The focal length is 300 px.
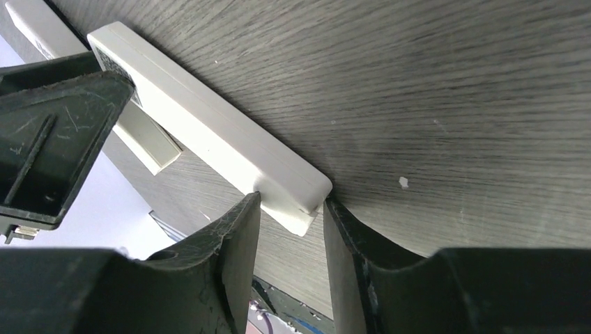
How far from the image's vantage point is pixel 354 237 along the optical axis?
0.090 m

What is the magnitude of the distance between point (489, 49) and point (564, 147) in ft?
0.096

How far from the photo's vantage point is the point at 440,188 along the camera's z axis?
0.101 m

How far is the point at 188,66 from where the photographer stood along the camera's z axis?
15.5 cm

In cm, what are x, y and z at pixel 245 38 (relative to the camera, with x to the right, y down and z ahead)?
(-2.0, -5.0, 11.5)

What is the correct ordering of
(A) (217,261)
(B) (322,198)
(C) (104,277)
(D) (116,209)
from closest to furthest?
(C) (104,277) → (A) (217,261) → (B) (322,198) → (D) (116,209)

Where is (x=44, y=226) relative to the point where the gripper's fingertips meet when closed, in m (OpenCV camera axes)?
(-0.129, 0.014, 0.006)

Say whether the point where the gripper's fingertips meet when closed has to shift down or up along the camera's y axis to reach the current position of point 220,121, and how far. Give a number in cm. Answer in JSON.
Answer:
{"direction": "up", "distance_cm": 3.9}

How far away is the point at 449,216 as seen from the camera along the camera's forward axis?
0.350 feet

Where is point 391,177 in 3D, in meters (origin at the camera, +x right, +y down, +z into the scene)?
(0.035, 0.004, 0.113)

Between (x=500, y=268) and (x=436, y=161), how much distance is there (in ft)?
0.220

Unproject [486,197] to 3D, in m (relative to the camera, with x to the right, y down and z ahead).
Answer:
(0.058, 0.009, 0.092)

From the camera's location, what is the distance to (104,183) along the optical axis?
61.2 cm

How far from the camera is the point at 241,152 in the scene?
134 mm

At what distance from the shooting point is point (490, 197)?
0.298ft

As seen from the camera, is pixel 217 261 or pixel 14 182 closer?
pixel 217 261

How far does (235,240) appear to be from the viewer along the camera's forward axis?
8.8cm

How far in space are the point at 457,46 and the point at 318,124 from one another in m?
0.058

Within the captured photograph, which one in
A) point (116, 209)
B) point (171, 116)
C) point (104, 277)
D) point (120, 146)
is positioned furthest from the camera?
point (116, 209)

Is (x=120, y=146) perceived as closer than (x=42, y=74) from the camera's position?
No

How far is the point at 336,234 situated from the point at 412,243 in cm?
5.0

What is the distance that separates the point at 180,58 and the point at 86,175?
0.081 metres

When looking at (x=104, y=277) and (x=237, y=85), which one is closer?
(x=104, y=277)

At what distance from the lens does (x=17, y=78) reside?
0.167 meters

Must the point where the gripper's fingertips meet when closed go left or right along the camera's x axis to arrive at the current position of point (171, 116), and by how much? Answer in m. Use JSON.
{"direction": "left", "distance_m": 0.062}

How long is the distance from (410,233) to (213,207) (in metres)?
0.217

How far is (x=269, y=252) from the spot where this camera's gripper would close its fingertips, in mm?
145
